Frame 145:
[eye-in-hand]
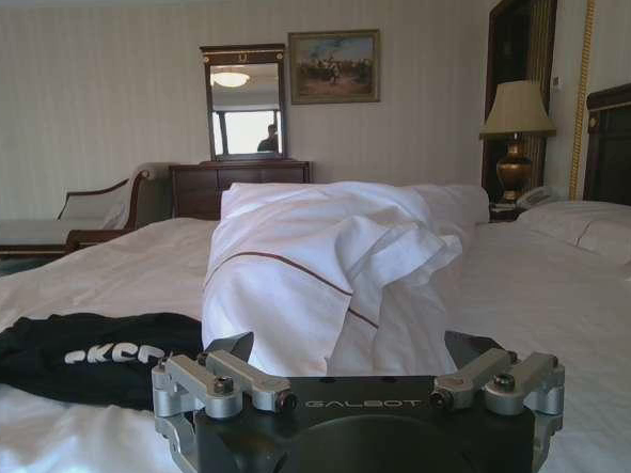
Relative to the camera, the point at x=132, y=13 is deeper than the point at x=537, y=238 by 2.1 m.
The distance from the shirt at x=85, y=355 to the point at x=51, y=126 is 4.1 m.
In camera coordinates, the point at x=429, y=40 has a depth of 3.6 m.
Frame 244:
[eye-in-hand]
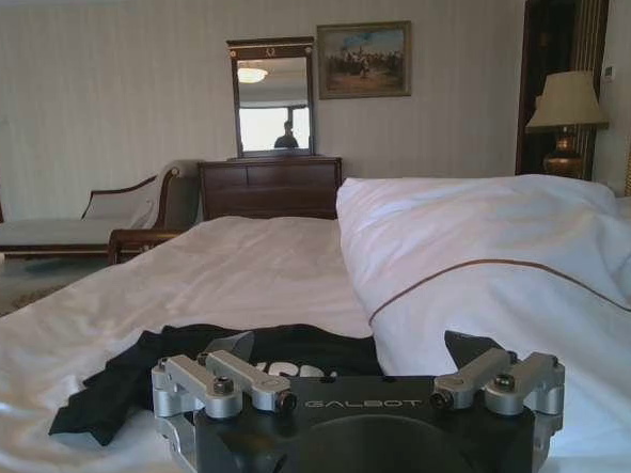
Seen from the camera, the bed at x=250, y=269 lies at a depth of 1.1 m.
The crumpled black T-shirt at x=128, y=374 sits 0.5 m from the camera.
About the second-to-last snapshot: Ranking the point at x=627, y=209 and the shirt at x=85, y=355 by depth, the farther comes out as the point at x=627, y=209.
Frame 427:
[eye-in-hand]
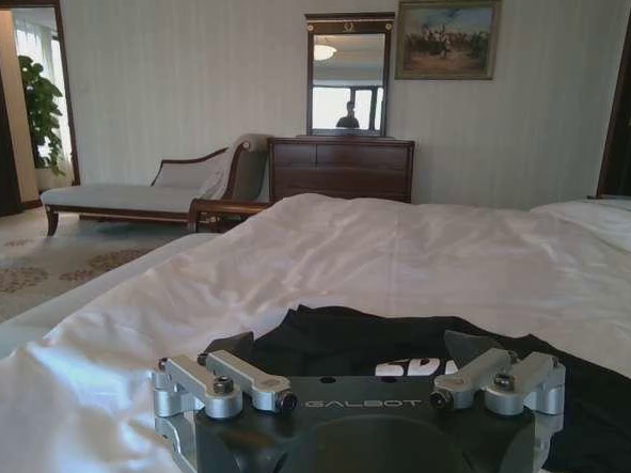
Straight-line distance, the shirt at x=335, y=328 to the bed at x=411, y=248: 0.6 m.
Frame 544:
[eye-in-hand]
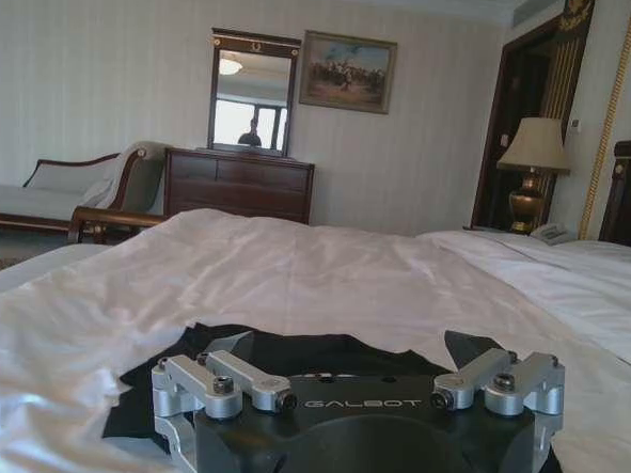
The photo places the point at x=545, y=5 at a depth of 3.0 m.
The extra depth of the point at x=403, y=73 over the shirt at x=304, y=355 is 3.1 m.
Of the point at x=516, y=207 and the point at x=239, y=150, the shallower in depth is the point at x=516, y=207.
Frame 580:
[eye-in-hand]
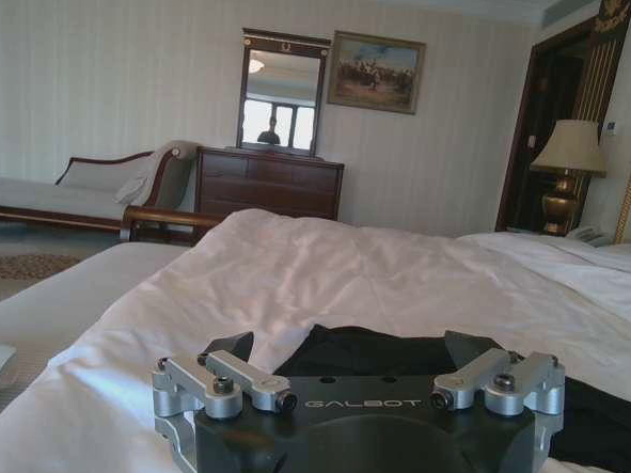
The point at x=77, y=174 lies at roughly 3.6 m from the camera.
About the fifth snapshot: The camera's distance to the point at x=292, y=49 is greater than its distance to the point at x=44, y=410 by 3.1 m.
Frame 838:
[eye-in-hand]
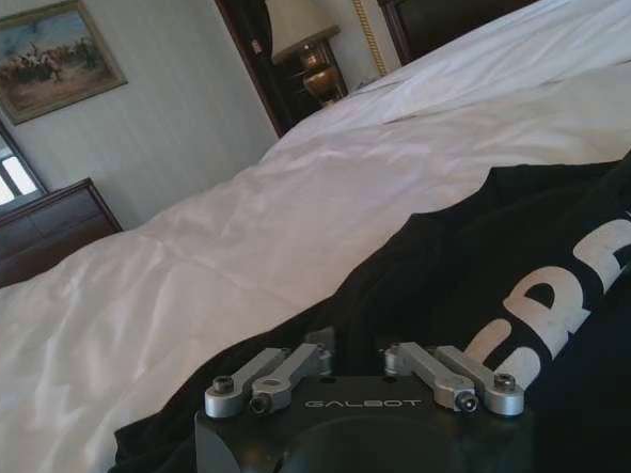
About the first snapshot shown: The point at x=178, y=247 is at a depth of 1.4 m.
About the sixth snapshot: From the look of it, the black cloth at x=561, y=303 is 0.2 m from the camera.
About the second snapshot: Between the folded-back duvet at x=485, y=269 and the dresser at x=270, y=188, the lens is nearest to the folded-back duvet.
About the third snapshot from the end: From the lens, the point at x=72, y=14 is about 3.4 m away.
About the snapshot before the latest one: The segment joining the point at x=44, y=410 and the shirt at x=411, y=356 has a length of 0.4 m.
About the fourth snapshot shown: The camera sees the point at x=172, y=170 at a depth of 3.2 m.
